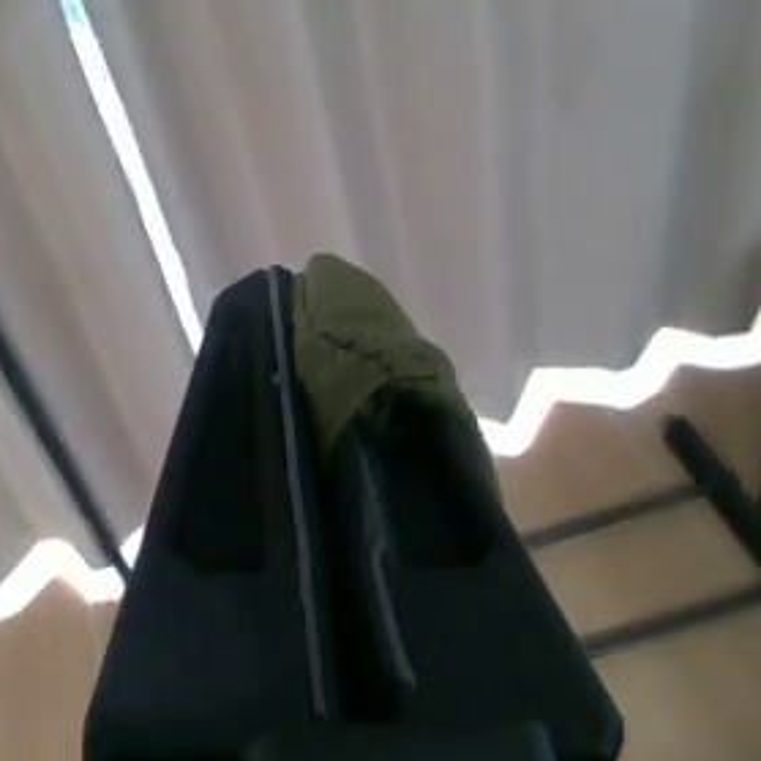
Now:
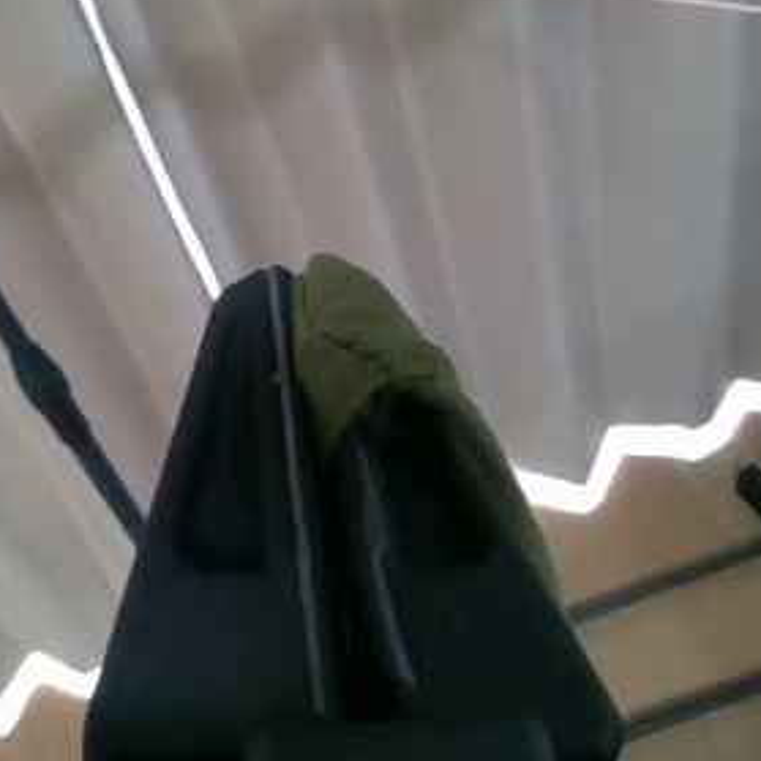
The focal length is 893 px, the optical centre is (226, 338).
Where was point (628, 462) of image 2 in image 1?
[560, 408]
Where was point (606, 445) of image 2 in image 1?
[532, 386]
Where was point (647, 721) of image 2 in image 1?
hidden
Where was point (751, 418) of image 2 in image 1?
[683, 371]
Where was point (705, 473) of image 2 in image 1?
[634, 422]
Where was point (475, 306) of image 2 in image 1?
[413, 220]
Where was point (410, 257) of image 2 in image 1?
[348, 158]
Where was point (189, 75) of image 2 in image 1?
out of view
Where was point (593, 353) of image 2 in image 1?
[529, 283]
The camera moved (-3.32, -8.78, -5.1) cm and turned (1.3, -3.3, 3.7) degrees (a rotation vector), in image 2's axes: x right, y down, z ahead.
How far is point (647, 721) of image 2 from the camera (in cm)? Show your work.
Match in image 1: hidden, so can't triangulate
Estimated depth ≈ 107.9 cm
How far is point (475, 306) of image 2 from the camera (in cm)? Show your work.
Match in image 1: (413, 220)
Lens distortion: small
Corrected for the turn = (413, 220) rotated by (-1.3, 3.3, -3.7) degrees = (459, 225)
Parallax in y = 225 - 306 = -81 px
Pixels from centre = 225 - 338 = -113 px
Depth = (focal length × move down - pixels from centre × move ahead) / parallax = (893 × (-8.78) - (-113) × (-5.1)) / (-81) = (-7840.54 - 576.3) / (-81) = -8416.84 / (-81) = 103.9 cm
